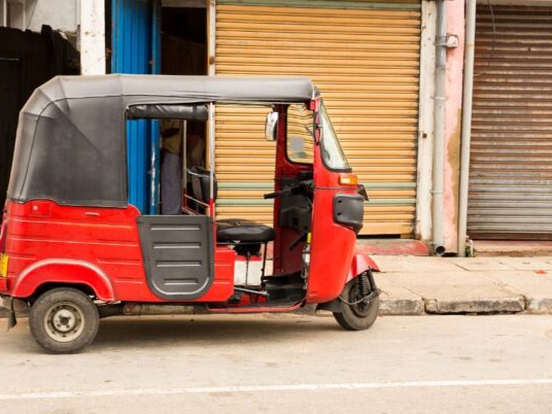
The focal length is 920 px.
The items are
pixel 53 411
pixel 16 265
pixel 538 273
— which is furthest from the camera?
pixel 538 273

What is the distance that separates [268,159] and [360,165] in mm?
1261

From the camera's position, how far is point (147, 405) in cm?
539

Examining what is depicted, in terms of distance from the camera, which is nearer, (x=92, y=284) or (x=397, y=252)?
(x=92, y=284)

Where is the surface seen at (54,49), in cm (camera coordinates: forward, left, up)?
(1415, 344, 244)

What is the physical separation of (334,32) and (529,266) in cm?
377

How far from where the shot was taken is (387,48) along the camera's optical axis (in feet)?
38.6

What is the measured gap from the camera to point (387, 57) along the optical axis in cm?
1176

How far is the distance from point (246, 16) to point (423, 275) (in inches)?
150

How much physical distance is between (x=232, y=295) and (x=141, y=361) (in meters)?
0.95

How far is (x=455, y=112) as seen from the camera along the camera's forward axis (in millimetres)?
11808

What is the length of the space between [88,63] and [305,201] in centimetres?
412

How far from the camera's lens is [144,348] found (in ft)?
23.1

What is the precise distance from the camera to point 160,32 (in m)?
11.5

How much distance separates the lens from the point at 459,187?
39.1 feet

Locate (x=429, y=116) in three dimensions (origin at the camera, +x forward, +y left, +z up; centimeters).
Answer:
(1181, -197, 115)

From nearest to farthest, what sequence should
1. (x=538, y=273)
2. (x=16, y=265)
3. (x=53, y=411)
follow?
(x=53, y=411)
(x=16, y=265)
(x=538, y=273)

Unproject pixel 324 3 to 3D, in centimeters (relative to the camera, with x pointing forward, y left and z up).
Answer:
(1153, -61, 255)

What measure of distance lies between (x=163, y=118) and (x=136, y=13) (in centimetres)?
472

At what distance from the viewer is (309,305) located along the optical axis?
7545mm

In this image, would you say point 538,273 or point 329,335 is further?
point 538,273

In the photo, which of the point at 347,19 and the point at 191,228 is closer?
the point at 191,228

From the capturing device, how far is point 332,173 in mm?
7257
